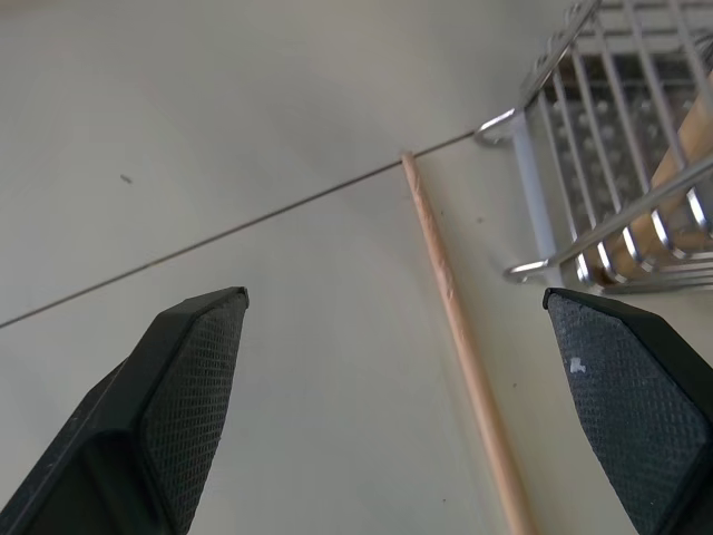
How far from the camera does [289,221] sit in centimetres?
16.2

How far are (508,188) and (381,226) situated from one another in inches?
2.07

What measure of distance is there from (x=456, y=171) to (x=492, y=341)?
6.7 centimetres

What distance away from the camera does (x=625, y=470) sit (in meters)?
0.07

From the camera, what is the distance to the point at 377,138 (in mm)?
174

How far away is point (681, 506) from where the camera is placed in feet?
0.19

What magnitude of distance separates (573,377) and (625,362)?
0.02 meters

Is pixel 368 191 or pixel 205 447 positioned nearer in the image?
pixel 205 447

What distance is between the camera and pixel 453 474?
0.455ft

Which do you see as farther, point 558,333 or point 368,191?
point 368,191

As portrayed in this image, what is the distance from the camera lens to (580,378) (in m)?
0.09

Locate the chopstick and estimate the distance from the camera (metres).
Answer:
(457, 336), 0.150 metres

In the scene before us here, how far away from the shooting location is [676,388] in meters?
0.06

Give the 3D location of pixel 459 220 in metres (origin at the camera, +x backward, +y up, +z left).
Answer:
(-0.165, 0.019, -0.038)

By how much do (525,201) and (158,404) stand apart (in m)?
0.15

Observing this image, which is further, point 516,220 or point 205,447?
point 516,220

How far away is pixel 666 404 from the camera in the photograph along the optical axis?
63 millimetres

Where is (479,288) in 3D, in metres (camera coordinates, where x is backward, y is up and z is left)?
(-0.157, -0.006, -0.043)
